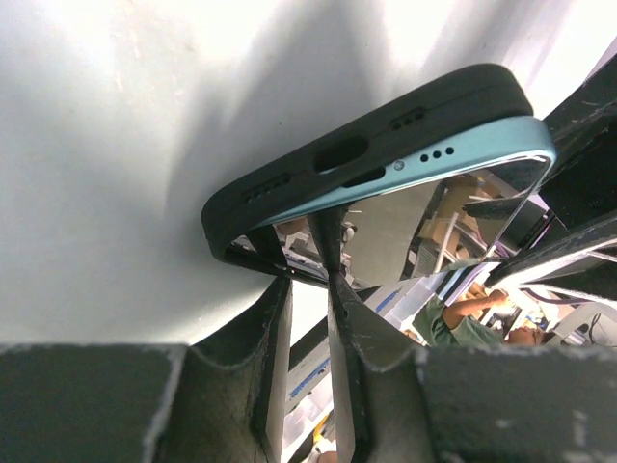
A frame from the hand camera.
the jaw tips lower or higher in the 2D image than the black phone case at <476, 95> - Lower
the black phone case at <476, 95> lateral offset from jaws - Right by 3.9 centimeters
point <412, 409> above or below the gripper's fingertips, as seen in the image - Below
